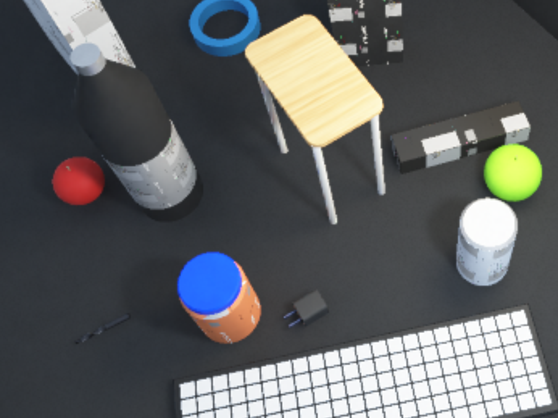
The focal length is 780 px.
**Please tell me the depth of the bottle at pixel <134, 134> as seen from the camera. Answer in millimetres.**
884mm

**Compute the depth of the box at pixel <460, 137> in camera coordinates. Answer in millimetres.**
1018mm

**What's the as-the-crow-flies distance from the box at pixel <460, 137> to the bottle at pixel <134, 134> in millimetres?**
418mm

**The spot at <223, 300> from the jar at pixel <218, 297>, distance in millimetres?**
7mm

